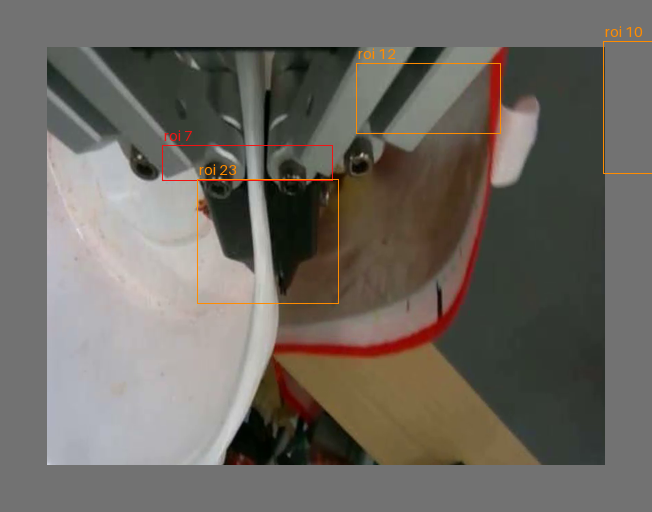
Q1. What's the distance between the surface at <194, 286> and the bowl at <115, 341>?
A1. 5.2 centimeters

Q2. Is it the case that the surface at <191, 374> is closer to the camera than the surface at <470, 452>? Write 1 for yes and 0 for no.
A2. 1

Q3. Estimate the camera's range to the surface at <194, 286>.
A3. 20.1 centimeters

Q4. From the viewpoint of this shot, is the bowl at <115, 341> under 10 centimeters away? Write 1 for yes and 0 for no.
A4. 0

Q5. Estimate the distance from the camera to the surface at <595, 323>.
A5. 40.9 centimeters

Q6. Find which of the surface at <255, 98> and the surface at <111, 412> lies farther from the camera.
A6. The surface at <111, 412>

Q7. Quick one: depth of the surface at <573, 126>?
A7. 34.5 centimeters

